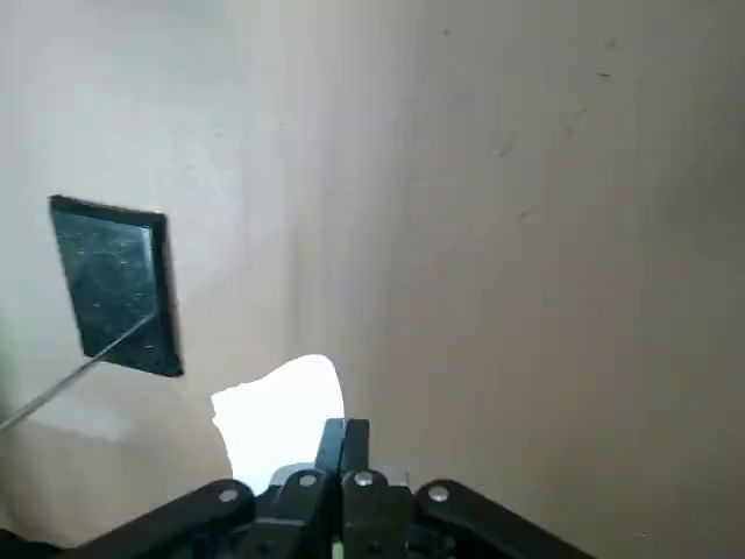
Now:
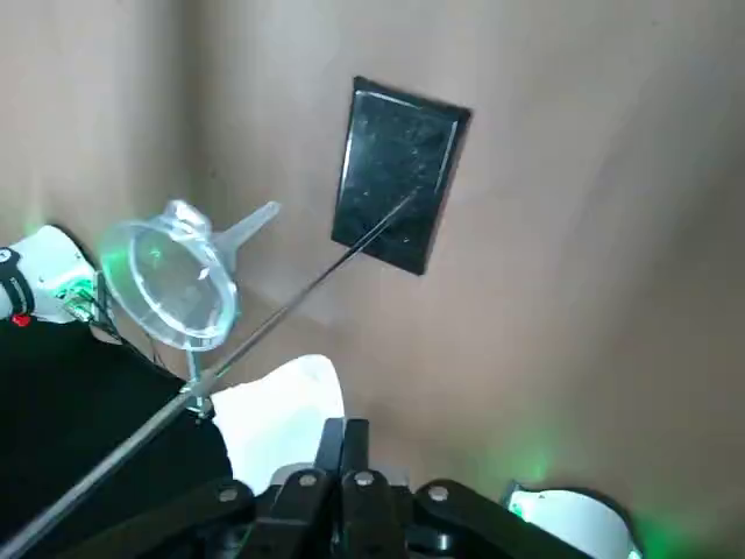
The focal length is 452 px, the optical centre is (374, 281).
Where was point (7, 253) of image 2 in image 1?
out of view
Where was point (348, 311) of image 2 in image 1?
[130, 421]
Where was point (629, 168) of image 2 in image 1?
[312, 250]
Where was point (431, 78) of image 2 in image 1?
[119, 190]
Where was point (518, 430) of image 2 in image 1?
hidden
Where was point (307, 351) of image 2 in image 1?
[108, 468]
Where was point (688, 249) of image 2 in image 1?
[389, 316]
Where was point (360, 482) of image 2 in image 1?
on the gripper
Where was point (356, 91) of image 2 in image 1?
[54, 211]
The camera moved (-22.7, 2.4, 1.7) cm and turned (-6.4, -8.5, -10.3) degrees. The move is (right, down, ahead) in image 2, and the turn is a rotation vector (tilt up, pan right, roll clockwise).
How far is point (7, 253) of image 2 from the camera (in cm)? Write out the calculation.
In image 1: out of view, so can't triangulate
Estimated depth ≈ 80.7 cm
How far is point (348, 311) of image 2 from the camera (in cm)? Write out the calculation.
In image 1: (130, 421)
Lens distortion: small
Corrected for the turn = (130, 421) rotated by (6.4, 8.5, 10.3) degrees = (200, 324)
Disparity in x = 200 - 348 = -148 px
Pixels from centre = 200 - 374 = -174 px
Depth = (focal length · move right - pixels from centre · move ahead) / disparity = (452 · (-22.7) - (-174) · 1.7) / (-148) = (-10260.4 - (-295.8)) / (-148) = -9964.6 / (-148) = 67.3 cm
